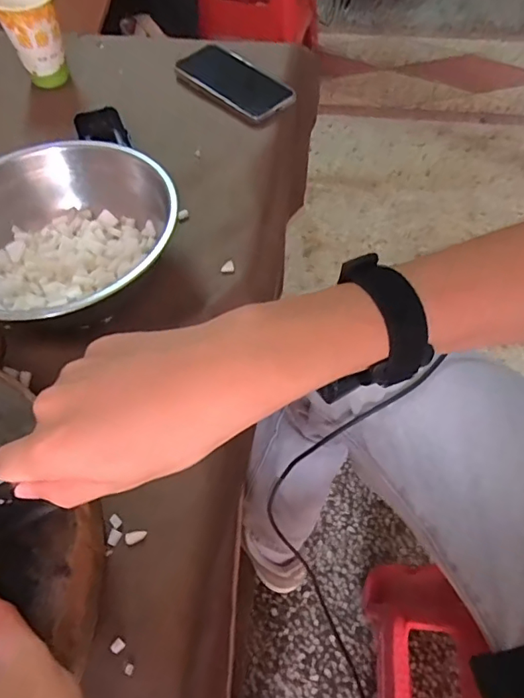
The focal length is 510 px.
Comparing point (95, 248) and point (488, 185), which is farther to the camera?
point (488, 185)

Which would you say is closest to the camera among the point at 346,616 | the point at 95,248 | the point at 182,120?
the point at 95,248

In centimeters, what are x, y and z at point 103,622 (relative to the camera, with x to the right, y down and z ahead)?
(-10.3, 17.7, 32.4)

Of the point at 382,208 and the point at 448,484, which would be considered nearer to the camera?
the point at 448,484

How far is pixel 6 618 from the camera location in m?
0.273

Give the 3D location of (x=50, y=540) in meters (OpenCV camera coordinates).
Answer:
(-0.134, 0.122, 0.321)

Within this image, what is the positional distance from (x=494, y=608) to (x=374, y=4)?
2603 mm

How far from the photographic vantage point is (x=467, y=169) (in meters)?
1.604

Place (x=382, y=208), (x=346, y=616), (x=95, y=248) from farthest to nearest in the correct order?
(x=382, y=208) > (x=346, y=616) > (x=95, y=248)

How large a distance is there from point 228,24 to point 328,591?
183.0 centimetres

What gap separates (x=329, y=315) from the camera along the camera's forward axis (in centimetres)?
24.6

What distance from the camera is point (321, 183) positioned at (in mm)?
1557

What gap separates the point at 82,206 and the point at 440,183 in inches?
52.31

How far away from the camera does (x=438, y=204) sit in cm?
156.4

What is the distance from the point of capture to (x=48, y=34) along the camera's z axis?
61.0 centimetres

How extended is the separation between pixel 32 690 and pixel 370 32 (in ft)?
7.820

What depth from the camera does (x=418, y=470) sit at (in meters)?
0.428

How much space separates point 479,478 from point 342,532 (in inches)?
26.52

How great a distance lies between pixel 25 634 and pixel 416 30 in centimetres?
232.9

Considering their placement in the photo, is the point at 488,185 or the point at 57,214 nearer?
the point at 57,214

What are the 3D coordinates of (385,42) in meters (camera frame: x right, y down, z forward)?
(0.478, -1.181, 2.004)

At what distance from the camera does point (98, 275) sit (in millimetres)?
470

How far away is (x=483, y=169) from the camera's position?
63.10 inches
